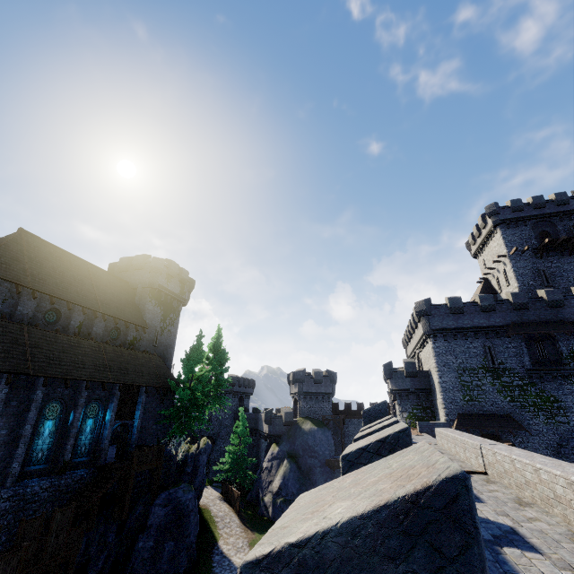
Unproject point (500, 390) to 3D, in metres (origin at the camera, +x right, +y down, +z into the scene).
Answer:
(20.99, 10.21, 28.28)

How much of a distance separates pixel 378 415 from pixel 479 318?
23550 mm

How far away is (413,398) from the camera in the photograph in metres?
34.1

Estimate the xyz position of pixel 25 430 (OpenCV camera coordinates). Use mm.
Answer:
(-15457, 8458, 16969)

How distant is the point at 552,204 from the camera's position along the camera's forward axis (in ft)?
126

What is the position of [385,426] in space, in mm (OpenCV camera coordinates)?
(2621, 3722, 7660)

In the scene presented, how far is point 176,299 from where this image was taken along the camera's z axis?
119 feet

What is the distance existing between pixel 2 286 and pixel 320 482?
37289mm

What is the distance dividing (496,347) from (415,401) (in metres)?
10.7

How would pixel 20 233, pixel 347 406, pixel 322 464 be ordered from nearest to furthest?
1. pixel 20 233
2. pixel 322 464
3. pixel 347 406

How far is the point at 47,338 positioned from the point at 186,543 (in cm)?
1913

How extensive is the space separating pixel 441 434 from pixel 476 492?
10.9 metres

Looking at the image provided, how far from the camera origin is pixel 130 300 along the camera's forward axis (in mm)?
31453

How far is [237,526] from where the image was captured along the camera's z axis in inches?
1169

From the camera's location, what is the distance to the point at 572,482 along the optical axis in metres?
6.04

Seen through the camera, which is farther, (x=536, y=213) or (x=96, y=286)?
(x=536, y=213)

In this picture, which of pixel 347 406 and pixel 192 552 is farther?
pixel 347 406

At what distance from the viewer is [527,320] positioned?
2947 centimetres

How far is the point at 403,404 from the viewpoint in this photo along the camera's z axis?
35500 millimetres

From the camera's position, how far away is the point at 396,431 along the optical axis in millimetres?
5012

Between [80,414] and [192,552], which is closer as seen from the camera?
[80,414]

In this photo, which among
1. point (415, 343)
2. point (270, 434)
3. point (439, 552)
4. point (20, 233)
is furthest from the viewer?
point (270, 434)

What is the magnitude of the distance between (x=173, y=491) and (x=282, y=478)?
55.9ft
